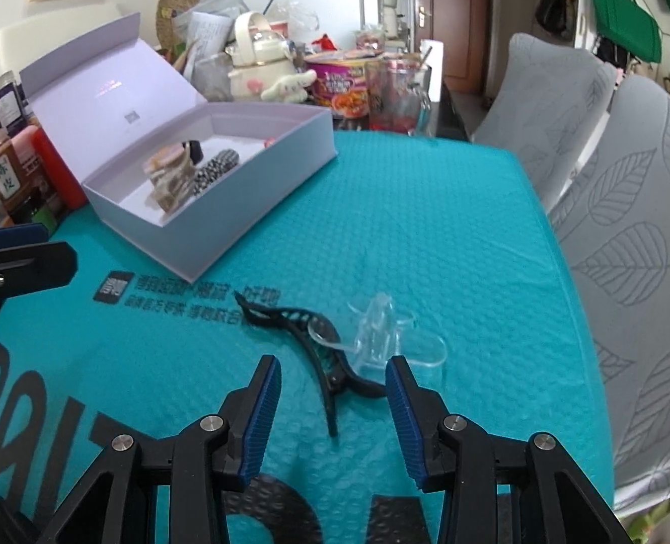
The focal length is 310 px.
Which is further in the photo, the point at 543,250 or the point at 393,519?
the point at 543,250

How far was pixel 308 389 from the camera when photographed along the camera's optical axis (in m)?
0.16

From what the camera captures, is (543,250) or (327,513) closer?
(327,513)

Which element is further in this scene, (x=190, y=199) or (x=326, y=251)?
(x=190, y=199)

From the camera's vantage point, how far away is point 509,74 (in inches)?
24.29

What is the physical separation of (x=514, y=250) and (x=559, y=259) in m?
0.04

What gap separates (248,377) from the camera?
0.558 feet

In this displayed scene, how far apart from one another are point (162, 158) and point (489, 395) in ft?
1.20

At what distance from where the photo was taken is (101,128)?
0.947 ft

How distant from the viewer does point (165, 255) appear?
221 millimetres

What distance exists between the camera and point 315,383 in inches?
6.54

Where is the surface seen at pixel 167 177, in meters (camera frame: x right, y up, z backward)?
(-0.172, 0.098, -0.275)

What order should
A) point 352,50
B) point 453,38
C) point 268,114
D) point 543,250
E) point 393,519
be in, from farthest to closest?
point 453,38 > point 352,50 > point 268,114 > point 543,250 > point 393,519

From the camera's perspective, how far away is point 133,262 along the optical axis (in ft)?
0.82

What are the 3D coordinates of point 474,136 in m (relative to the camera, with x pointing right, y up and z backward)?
(0.404, 0.395, -0.771)

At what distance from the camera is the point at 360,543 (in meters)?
0.10

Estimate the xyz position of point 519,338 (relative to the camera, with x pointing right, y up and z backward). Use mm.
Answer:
(118, -42, -170)

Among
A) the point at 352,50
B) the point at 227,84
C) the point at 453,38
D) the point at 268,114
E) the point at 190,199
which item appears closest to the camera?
the point at 190,199

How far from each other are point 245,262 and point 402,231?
0.13m

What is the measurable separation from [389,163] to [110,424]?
0.34 m

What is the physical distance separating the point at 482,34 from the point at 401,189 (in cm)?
381.3

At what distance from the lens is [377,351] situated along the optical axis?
161mm

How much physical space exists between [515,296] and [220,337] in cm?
20.4
